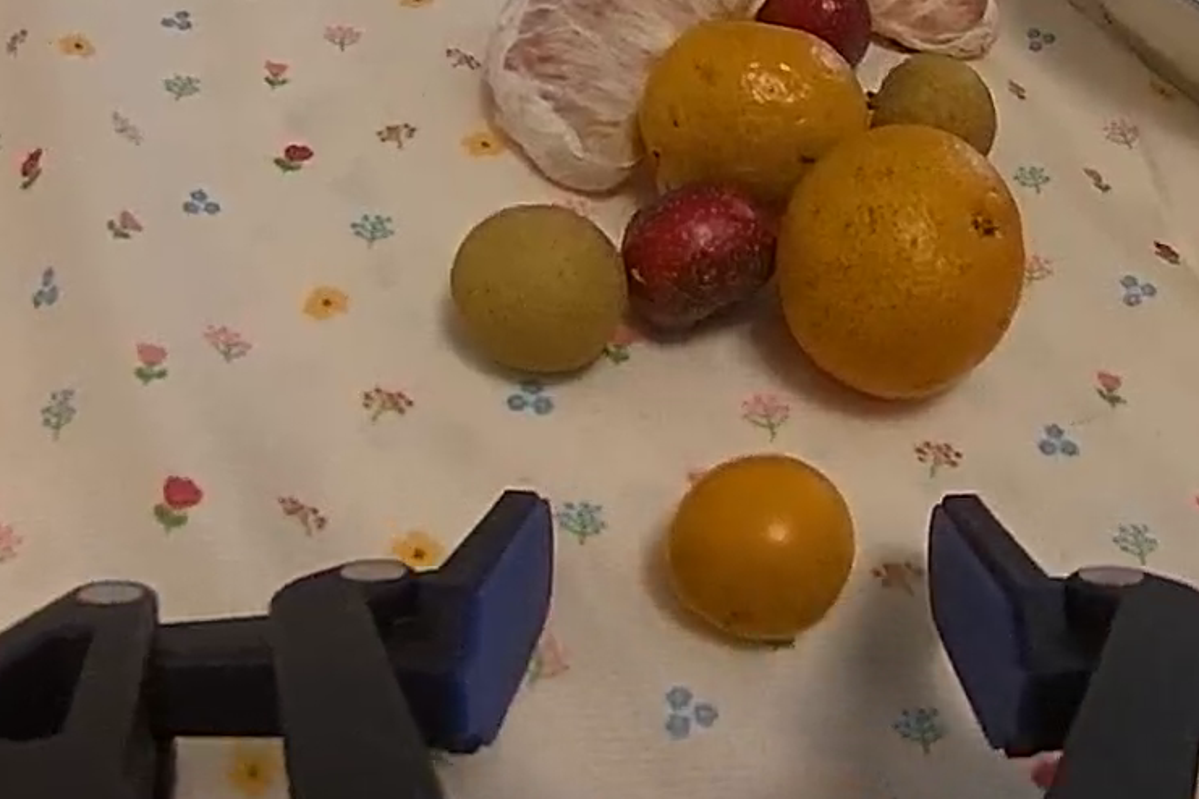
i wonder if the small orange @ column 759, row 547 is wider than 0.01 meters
Yes.
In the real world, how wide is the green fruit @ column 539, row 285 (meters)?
In reality, the green fruit @ column 539, row 285 is 0.028 meters wide.
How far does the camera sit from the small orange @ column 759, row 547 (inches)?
The small orange @ column 759, row 547 lies at roughly 6.1 inches from the camera.
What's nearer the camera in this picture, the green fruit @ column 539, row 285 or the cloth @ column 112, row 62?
Measured from the camera, the closer of the green fruit @ column 539, row 285 and the cloth @ column 112, row 62 is the green fruit.
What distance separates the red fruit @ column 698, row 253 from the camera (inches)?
Relative to the camera, the red fruit @ column 698, row 253 sits at a depth of 7.5 inches.
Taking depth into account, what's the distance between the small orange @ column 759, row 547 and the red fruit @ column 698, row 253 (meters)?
Straight-line distance, the small orange @ column 759, row 547 to the red fruit @ column 698, row 253: 0.053 meters.
